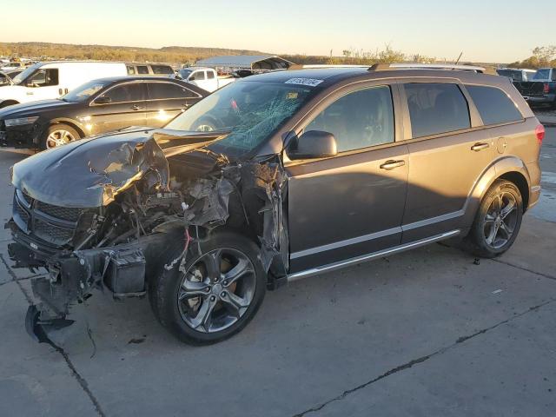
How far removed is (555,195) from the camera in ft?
25.6

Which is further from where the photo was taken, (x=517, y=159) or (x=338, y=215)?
(x=517, y=159)

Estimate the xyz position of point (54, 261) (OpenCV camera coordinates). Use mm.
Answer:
(-1374, 323, 3152)

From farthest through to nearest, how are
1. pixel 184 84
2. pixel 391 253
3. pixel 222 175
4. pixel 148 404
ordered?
pixel 184 84 > pixel 391 253 > pixel 222 175 > pixel 148 404

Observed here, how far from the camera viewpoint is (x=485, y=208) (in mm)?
4922

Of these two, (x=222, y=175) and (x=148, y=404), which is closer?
(x=148, y=404)

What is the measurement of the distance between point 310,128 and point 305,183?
0.44m

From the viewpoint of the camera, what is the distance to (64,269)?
10.0ft

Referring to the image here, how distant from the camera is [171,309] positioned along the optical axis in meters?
3.30

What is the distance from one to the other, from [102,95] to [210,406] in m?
8.59

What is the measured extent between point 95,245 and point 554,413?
2.92 m

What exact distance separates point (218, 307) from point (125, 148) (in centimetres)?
129

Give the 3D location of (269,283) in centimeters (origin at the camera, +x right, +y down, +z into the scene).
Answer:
(-6, 56, 380)

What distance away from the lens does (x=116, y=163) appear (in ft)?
10.8

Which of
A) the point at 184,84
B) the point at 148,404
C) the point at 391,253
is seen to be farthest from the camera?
the point at 184,84

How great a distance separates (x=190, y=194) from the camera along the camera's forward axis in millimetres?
3346

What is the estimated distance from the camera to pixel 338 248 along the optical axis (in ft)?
13.1

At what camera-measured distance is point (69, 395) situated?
9.82 feet

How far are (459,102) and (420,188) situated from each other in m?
1.01

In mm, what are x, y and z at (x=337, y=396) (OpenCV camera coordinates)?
(352, 1113, 3037)

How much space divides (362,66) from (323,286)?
2076 mm

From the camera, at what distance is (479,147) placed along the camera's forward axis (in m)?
4.68

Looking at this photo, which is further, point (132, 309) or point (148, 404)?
point (132, 309)
